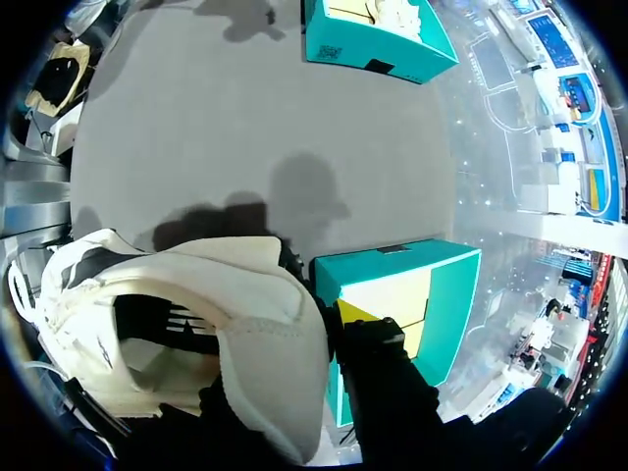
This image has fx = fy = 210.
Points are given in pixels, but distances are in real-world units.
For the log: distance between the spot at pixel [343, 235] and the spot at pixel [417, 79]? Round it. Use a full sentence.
The segment joining the spot at pixel [343, 235] and the spot at pixel [417, 79] has a length of 0.42 m.
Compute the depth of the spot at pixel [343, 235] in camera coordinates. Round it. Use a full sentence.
The spot at pixel [343, 235] has a depth from the camera of 0.39 m.
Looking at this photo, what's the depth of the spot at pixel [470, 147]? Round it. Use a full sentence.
The range from the camera to the spot at pixel [470, 147] is 0.45 m.
